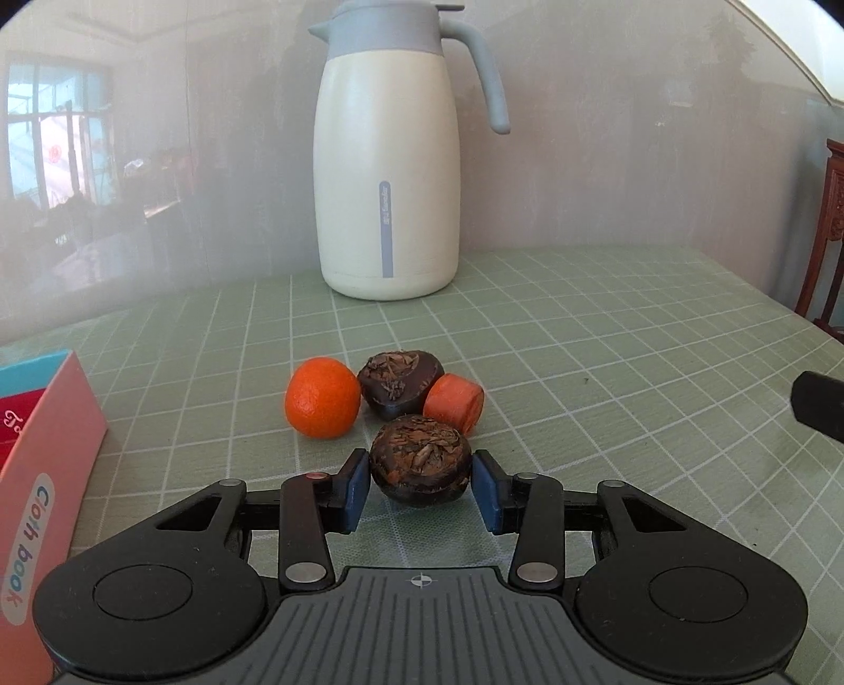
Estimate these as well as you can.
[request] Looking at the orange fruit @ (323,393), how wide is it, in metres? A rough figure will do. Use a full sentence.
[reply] Width-wise, the orange fruit @ (323,393) comes in at 0.04 metres.
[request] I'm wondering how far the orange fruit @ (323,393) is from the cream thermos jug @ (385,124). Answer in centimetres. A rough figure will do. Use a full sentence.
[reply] The distance separating the cream thermos jug @ (385,124) and the orange fruit @ (323,393) is roughly 21 centimetres.
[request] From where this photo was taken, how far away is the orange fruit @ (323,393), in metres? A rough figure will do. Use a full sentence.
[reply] The orange fruit @ (323,393) appears at a camera distance of 0.18 metres.
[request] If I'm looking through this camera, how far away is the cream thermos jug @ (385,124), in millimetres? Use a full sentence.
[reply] The camera is separated from the cream thermos jug @ (385,124) by 255 millimetres.
